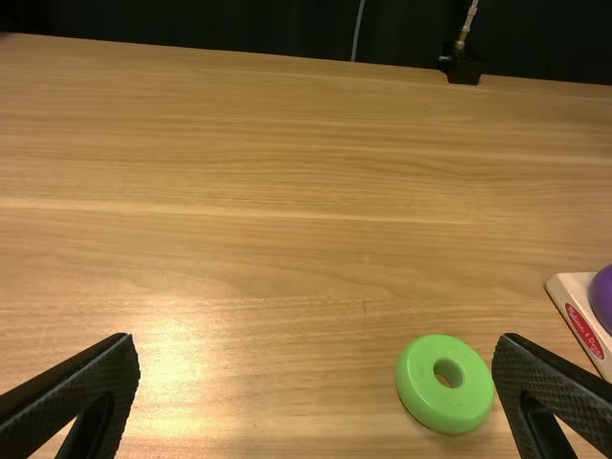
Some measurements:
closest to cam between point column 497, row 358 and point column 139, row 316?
point column 497, row 358
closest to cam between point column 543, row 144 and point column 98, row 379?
point column 98, row 379
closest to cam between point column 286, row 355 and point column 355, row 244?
point column 286, row 355
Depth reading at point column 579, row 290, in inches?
10.0 inches
